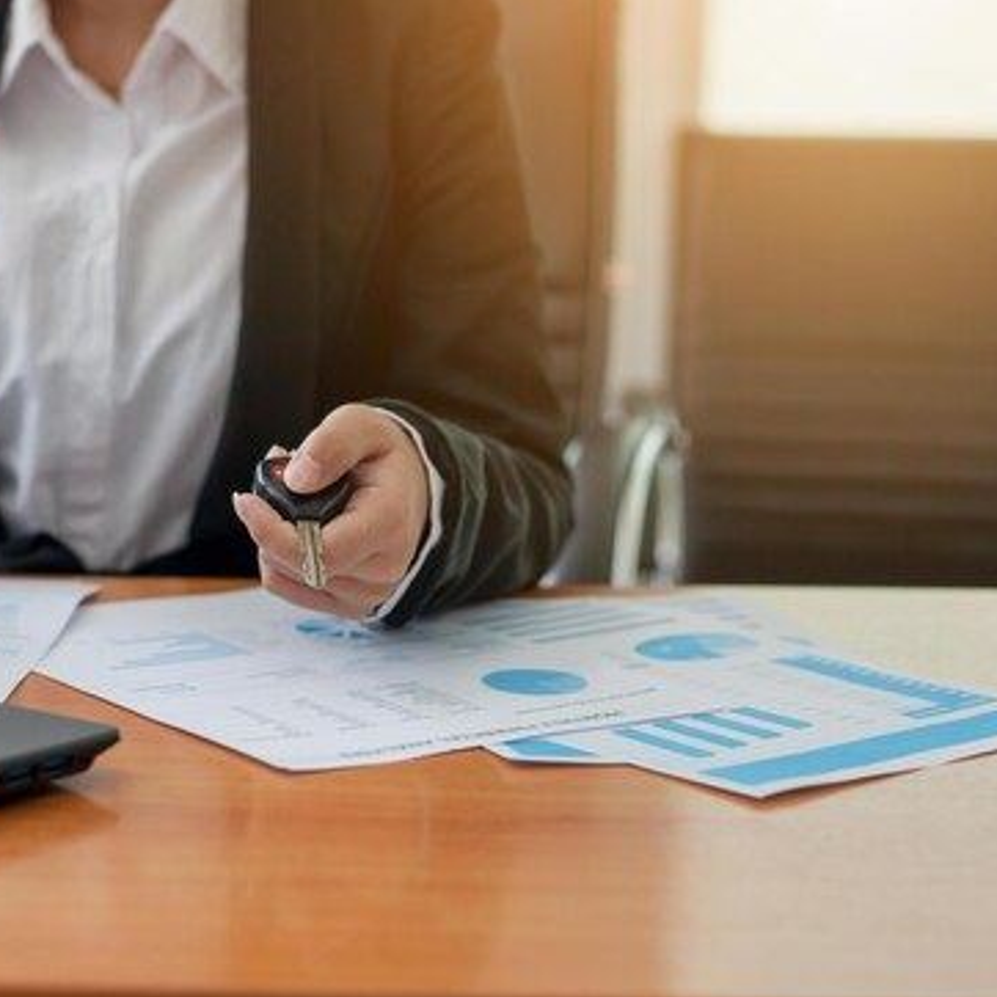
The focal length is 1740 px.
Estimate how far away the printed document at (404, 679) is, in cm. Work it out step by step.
Edge pixels: (40, 670), (717, 679)
Real size ~ 33.7 cm
Size in the image = sqrt((717 - 40)**2 + (679 - 670)**2) = 677 px
Depth = focal length * real size / size in the image = 1740 * 33.7 / 677 = 86.6 cm
